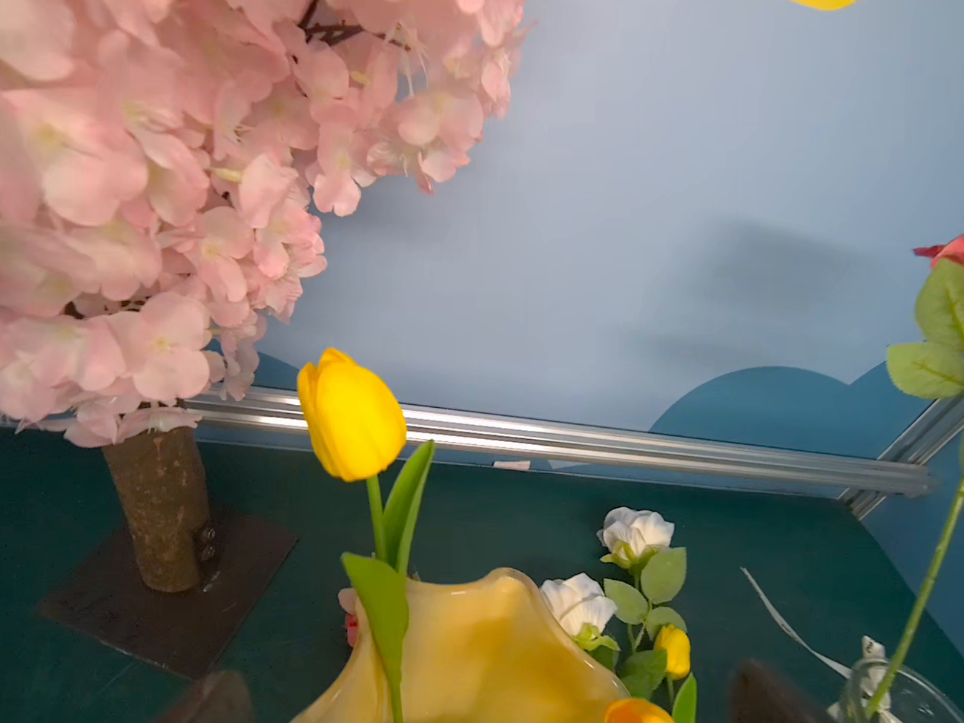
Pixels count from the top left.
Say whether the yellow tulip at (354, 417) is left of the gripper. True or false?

True

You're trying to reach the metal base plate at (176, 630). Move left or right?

left

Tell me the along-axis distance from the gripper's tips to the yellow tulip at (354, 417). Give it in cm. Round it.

8

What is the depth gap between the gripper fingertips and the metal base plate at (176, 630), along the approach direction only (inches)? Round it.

8

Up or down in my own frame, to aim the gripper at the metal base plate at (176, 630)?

down

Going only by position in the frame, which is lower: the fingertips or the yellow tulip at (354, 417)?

The fingertips

